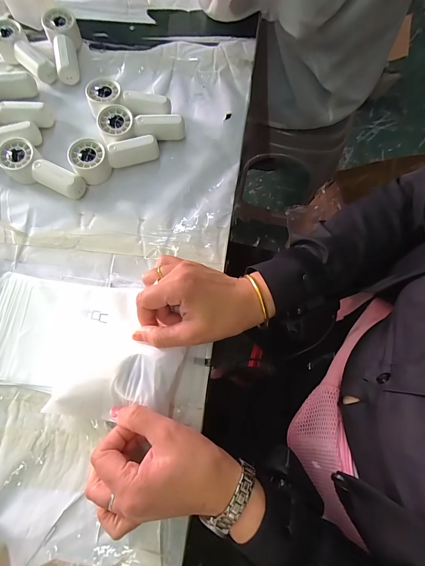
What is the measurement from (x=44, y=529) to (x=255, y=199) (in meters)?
1.156

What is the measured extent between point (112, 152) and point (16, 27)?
0.272 meters

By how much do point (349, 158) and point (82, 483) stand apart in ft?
4.575

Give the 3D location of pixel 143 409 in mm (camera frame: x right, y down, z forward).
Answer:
(-63, 114, 262)

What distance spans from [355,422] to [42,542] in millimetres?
322

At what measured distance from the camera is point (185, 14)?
48.2cm

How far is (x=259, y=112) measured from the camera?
0.689 m

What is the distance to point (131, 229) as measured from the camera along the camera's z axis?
366 millimetres

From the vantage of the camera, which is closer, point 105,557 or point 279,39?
point 105,557

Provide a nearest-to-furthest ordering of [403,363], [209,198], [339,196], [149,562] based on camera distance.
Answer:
[403,363], [149,562], [209,198], [339,196]

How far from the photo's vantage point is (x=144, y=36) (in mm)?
467

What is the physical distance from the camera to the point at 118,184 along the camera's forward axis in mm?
385

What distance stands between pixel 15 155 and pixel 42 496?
39.0 cm

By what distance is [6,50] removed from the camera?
0.427 metres

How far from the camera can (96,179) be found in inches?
14.94

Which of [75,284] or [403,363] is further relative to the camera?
[75,284]

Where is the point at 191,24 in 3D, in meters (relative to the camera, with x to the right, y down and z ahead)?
(-0.036, -0.422, 0.485)

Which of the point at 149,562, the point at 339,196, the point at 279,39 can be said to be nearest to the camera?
the point at 149,562

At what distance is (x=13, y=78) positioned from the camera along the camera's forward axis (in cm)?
40.0

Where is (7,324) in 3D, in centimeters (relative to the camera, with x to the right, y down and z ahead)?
(-23.5, 4.7, 32.6)

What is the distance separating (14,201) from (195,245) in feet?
0.799

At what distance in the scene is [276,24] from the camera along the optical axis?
0.493 metres

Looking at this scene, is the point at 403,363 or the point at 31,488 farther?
the point at 31,488
